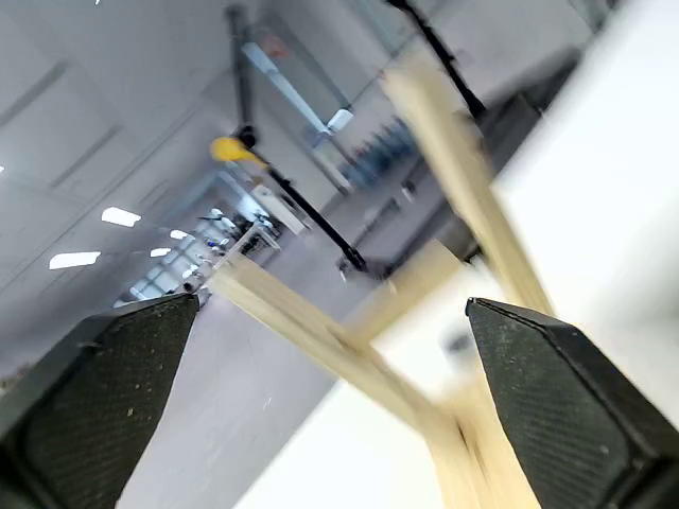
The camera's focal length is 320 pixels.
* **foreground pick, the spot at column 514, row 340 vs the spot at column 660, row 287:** The spot at column 514, row 340.
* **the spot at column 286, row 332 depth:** 0.207 metres.
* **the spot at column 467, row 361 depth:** 0.319 metres.
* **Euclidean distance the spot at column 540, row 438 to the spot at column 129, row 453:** 0.090 metres.
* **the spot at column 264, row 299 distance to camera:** 0.202 metres.
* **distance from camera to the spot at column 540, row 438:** 0.070 metres.
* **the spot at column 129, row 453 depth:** 0.072 metres.
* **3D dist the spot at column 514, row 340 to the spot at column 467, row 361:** 0.264 metres.
